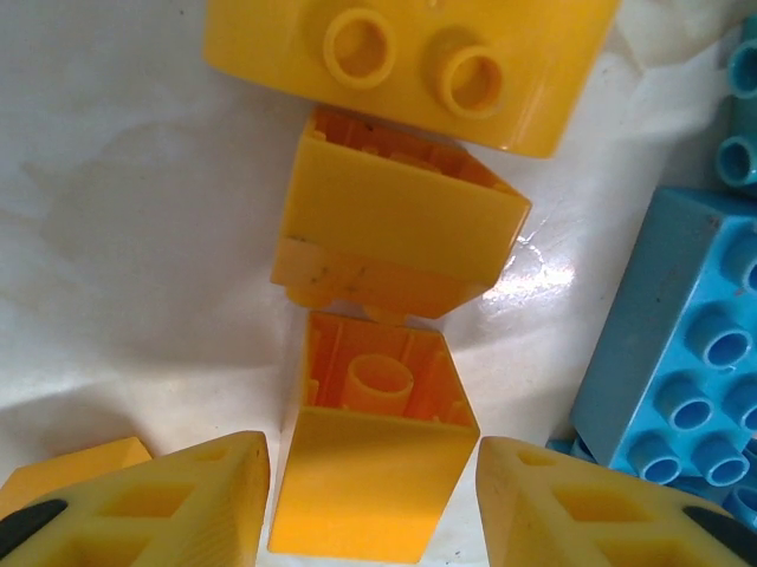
With image rows numbered from the top starting at zero, is the row number of the yellow lego @ <385, 436> smaller than that of the yellow brick @ <481, 71>?
Answer:
No.
After the wrist spins the camera 180 degrees about its viewing axis, where does the blue brick @ <666, 406> appear, left or right?
Answer:
Left.
Which way would a fan aimed from the yellow lego @ <385, 436> at the blue brick @ <666, 406> push the air, left or right as seen by the camera?
Answer:
Right.
If the camera moved only as far as the yellow brick @ <481, 71> is away, would it still fall short of the blue brick @ <666, 406>?
Answer:
Yes.
If y counts upward from the bottom of the image, does min(y of the blue brick @ <666, 406>, y of the yellow brick @ <481, 71>) equal the y of the blue brick @ <666, 406>?
Answer:
Yes.
